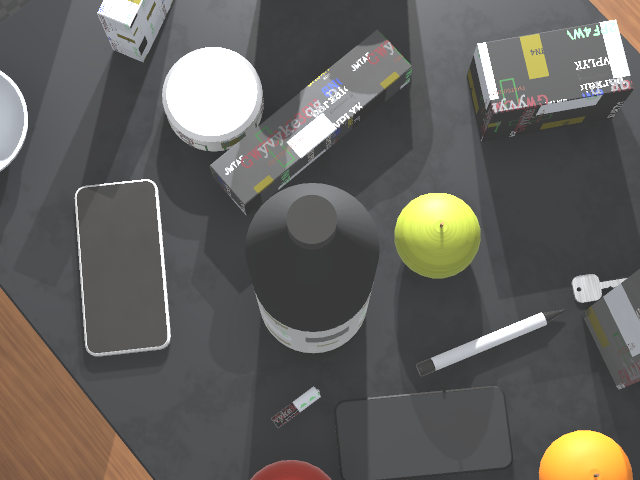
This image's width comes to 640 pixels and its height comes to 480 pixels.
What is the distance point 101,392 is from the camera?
1.005m

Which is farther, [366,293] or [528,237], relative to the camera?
[528,237]

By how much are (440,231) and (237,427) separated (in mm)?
232

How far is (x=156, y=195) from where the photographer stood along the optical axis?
1035 mm

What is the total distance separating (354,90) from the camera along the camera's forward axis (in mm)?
1024

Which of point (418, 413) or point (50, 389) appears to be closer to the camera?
point (418, 413)

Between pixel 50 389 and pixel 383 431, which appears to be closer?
pixel 383 431

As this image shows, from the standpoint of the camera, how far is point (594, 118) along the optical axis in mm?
1047

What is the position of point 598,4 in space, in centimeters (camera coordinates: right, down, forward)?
(44.0, -37.2, 192.1)

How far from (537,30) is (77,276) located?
45.5 cm

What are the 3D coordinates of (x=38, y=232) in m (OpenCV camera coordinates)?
(-0.240, -0.006, 1.035)

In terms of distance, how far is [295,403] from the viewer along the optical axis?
0.994m

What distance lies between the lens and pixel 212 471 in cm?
99.1

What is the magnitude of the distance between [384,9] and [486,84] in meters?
0.146

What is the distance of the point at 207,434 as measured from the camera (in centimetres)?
99.8

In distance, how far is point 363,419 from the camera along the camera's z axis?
993 mm

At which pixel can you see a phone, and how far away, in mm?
(122, 268), 1020 mm

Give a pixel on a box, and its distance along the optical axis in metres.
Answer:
[311, 122], 1.018 metres

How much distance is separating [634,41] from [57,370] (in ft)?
3.350
